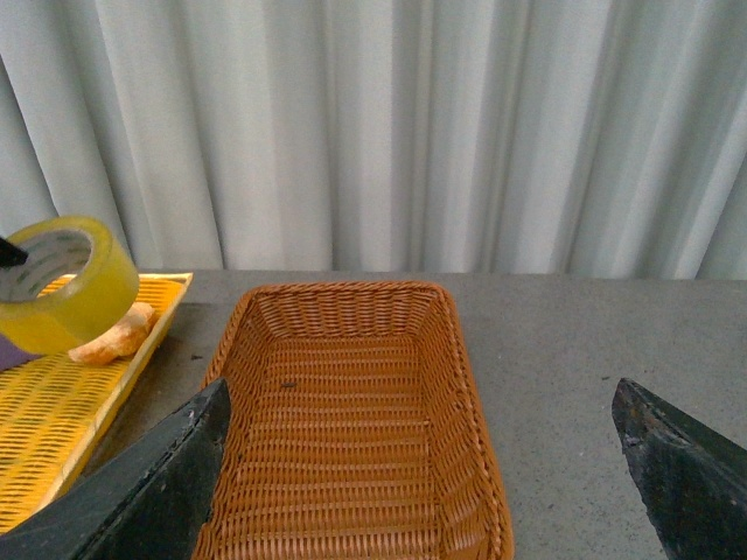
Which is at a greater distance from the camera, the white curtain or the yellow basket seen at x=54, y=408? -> white curtain
